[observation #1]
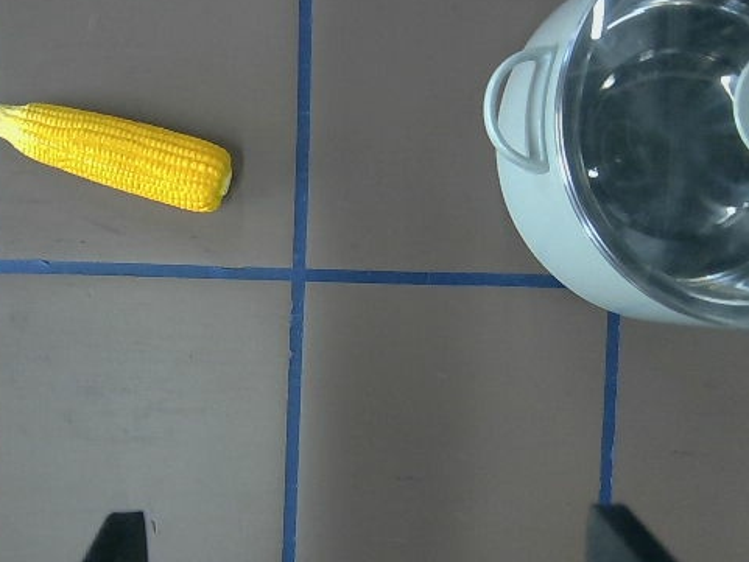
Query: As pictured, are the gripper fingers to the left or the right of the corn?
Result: right
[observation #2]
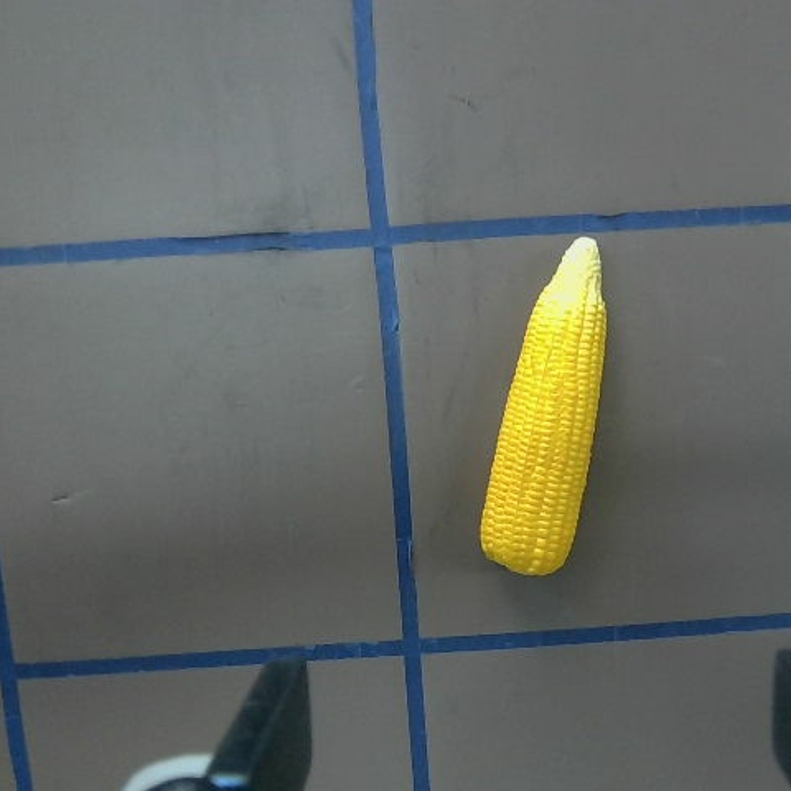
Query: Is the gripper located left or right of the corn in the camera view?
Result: left
